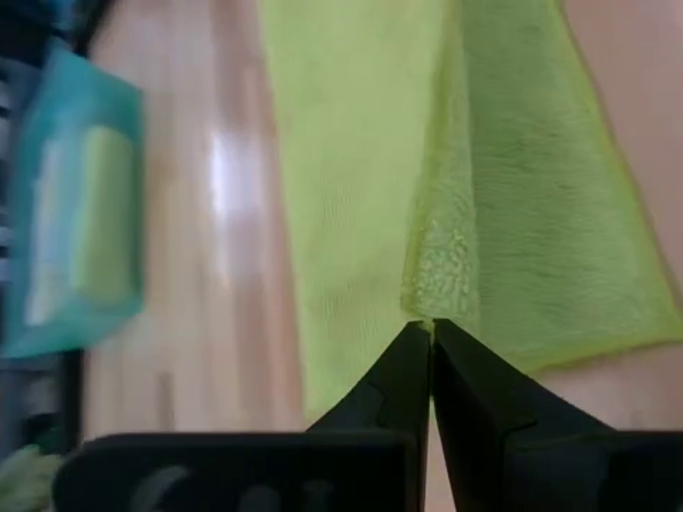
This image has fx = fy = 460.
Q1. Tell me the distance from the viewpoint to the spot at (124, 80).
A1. 47.5 centimeters

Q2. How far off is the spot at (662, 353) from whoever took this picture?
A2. 12.1 centimeters

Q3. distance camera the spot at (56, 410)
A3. 51.5 centimeters

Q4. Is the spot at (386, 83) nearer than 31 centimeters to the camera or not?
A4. yes

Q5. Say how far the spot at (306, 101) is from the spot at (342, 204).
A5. 6.8 centimeters

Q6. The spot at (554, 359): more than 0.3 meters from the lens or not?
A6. no

